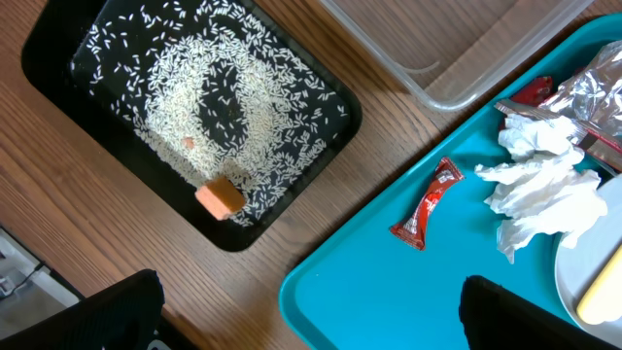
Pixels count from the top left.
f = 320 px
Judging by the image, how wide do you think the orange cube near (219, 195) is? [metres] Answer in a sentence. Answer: The real width of the orange cube near (219, 195) is roughly 0.036 m.
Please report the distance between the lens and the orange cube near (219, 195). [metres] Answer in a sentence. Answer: The range from the camera to the orange cube near (219, 195) is 0.289 m.
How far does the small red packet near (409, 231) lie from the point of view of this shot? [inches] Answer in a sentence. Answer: Measured from the camera, the small red packet near (409, 231) is 11.4 in away.
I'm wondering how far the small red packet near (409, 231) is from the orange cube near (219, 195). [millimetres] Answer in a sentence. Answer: The small red packet near (409, 231) lies at a distance from the orange cube near (219, 195) of about 178 mm.
